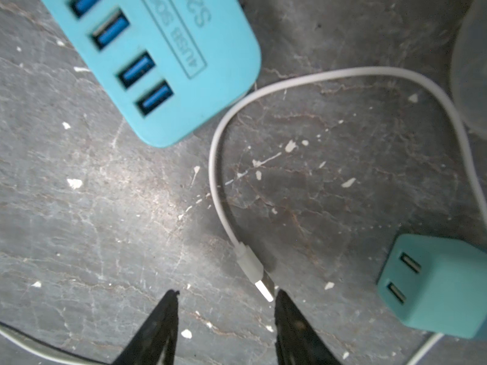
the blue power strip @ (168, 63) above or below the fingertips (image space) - above
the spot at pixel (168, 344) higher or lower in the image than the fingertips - lower
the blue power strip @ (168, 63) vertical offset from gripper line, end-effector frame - up by 91 millimetres
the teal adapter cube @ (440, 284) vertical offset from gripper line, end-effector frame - up by 7 millimetres
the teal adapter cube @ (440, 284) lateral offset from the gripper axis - right by 97 millimetres
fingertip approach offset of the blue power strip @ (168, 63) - 12 millimetres
